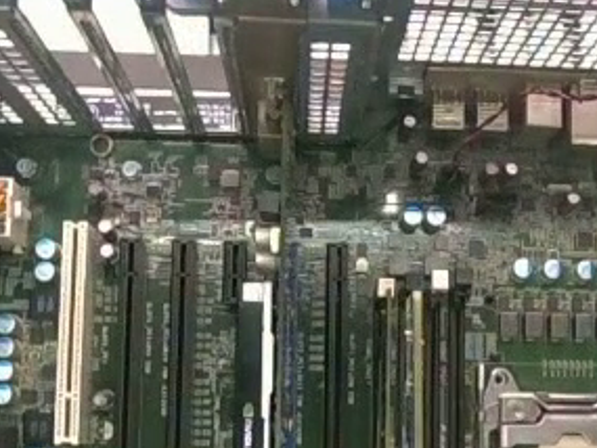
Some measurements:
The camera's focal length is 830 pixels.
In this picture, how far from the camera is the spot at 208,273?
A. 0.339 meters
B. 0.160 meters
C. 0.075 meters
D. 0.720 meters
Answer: A
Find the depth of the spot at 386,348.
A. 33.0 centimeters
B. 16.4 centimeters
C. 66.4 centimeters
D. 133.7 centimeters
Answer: A
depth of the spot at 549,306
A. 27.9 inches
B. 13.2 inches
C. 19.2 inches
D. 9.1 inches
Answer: B
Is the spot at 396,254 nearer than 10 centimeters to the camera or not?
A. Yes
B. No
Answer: B
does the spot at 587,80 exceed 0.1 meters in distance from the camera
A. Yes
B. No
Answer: A
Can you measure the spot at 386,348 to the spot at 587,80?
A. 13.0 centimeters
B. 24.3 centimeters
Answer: A
